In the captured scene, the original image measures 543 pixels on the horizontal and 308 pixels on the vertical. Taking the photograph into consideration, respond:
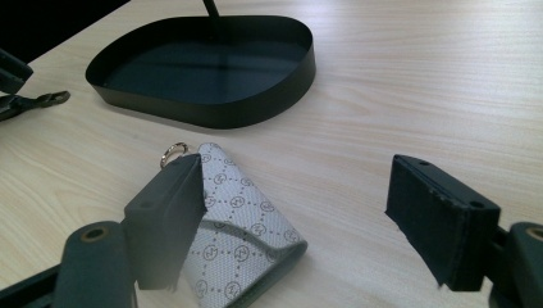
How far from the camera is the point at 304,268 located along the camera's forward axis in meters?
0.157

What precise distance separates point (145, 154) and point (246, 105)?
105mm

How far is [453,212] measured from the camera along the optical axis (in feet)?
0.219

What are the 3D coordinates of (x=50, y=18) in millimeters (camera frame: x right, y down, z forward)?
(-521, -319, 653)

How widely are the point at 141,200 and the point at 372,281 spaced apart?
4.98 inches

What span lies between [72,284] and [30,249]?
0.740 feet

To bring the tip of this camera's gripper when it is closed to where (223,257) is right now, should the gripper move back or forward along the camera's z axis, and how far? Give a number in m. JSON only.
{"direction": "forward", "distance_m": 0.038}

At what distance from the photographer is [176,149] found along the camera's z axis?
249mm

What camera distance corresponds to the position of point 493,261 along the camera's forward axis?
0.214ft

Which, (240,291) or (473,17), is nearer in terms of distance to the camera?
(240,291)

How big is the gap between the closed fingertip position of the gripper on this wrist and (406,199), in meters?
0.043

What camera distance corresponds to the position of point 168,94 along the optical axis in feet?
1.023

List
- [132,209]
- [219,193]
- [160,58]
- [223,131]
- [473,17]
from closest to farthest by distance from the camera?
[132,209]
[219,193]
[223,131]
[473,17]
[160,58]

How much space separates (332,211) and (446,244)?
0.351ft

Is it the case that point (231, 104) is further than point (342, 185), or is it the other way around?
point (231, 104)

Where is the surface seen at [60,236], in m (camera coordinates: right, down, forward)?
(-0.162, 0.064, 0.213)

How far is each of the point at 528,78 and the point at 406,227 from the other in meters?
0.211

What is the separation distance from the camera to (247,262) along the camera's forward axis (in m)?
0.146

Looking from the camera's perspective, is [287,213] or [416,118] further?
[416,118]

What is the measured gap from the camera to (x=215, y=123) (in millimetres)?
250

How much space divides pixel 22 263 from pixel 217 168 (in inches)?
6.44

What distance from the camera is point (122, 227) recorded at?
6.5 cm

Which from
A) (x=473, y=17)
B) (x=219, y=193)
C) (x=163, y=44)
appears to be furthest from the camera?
(x=163, y=44)

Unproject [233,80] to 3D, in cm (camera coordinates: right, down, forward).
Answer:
(-4.0, -7.9, 29.9)

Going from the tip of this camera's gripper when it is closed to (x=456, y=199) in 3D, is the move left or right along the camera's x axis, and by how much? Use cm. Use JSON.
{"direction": "right", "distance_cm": 3.7}

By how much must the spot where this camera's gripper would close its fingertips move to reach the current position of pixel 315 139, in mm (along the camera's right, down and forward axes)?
(26, -18, 107)

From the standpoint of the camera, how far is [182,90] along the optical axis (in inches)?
12.21
